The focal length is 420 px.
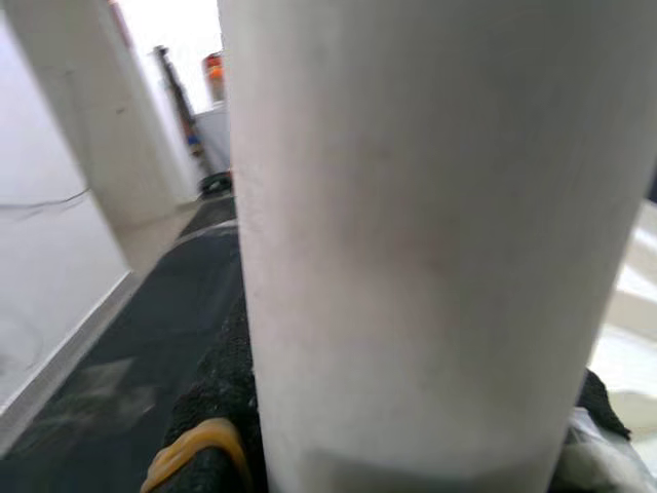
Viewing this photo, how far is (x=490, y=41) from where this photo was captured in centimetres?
3.7

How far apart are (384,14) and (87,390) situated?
51.4 centimetres

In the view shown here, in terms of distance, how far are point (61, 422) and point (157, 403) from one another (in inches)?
3.84

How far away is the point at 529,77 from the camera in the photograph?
0.125ft

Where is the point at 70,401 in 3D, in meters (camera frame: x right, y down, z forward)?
(-0.275, 0.163, 0.433)

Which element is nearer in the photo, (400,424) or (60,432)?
(400,424)

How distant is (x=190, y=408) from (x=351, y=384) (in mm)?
26

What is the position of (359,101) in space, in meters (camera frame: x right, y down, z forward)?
(0.003, -0.014, 0.041)

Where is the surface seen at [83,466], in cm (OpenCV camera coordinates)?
(-21.1, 18.7, 35.0)

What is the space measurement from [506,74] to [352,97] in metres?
0.014

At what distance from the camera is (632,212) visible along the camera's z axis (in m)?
0.049

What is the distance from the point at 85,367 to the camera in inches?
19.09

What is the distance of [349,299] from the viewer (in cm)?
4.9

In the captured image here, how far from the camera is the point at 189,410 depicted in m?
0.062

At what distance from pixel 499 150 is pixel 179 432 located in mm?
57

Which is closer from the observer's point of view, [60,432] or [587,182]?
[587,182]

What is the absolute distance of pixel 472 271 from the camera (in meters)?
0.046

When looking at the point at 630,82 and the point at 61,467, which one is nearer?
the point at 630,82

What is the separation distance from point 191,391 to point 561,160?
5.9 cm

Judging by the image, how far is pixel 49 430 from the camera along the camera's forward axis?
398 millimetres

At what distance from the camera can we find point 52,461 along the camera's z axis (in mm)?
363
